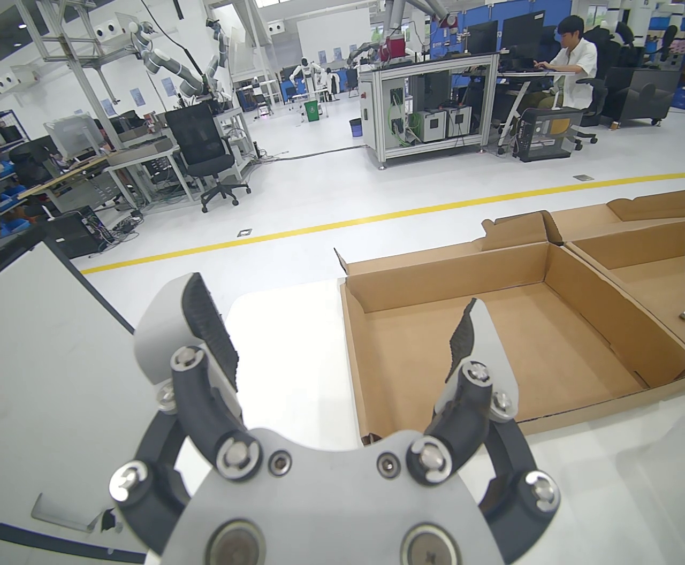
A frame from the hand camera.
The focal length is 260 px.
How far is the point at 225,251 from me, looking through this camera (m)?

2.11 m

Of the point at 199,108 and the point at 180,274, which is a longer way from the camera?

The point at 199,108

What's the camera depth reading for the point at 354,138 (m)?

4.06 m

